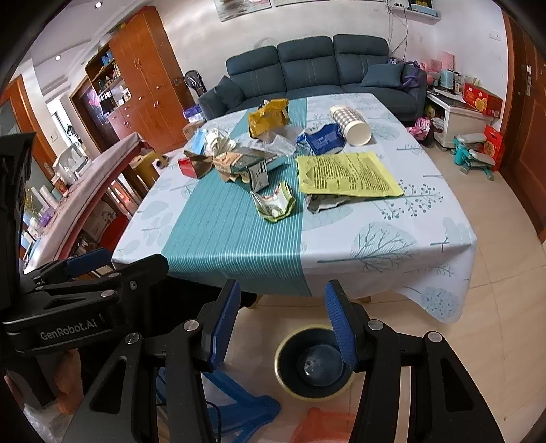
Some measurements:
**Question:** If I'm looking through this camera, how far away is point 228,198?
A) 23 centimetres
B) 36 centimetres
**Answer:** B)

**Question:** Where along the depth axis is point 209,101, counting from the camera?
A) 630 centimetres
B) 89 centimetres
C) 170 centimetres
D) 328 centimetres
**Answer:** C)

**Question:** From the camera, how far is point 367,130?
A) 35 centimetres
B) 10 centimetres
C) 18 centimetres
**Answer:** A)

**Question:** How much farther into the scene does point 216,76 lie than point 250,328?
A) 88 centimetres
B) 124 centimetres
**Answer:** B)

**Question:** Estimate the real-world distance between point 432,257 and point 209,101.
A) 396 centimetres
B) 1272 centimetres
C) 221 centimetres
D) 710 centimetres
**Answer:** C)

**Question:** Depth comparison between point 330,406 and point 432,257: which is farther?
A) point 330,406
B) point 432,257
**Answer:** A)

